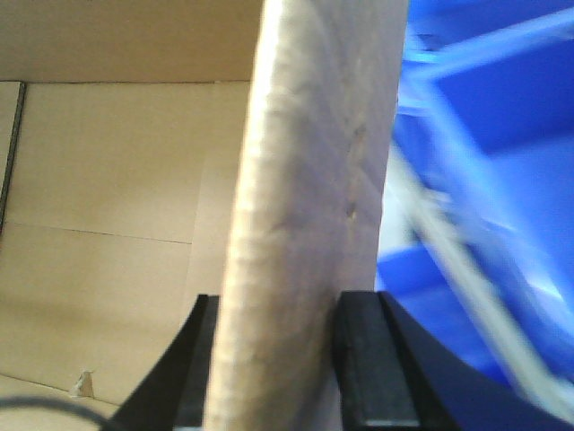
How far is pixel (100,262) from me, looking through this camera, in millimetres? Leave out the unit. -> 369
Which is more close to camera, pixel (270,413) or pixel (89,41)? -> pixel (270,413)
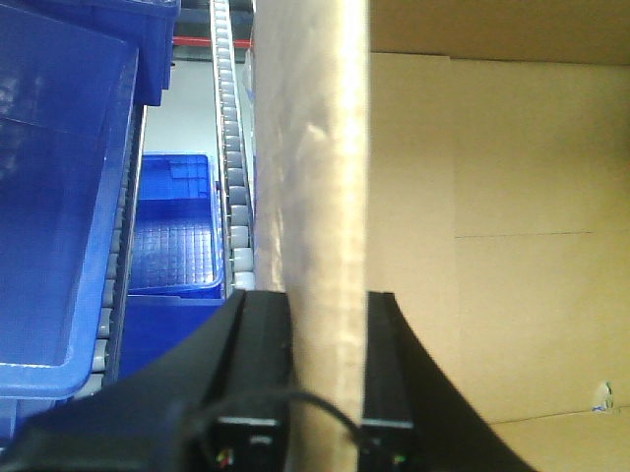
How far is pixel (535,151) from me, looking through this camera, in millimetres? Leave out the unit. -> 367
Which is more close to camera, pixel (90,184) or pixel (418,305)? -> pixel (418,305)
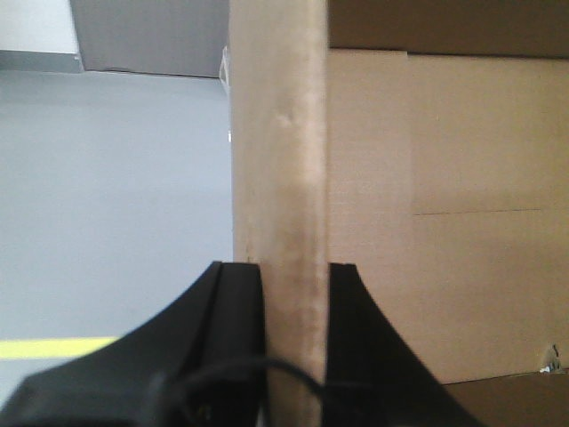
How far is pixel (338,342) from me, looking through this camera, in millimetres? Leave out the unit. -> 80
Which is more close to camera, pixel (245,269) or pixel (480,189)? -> pixel (245,269)
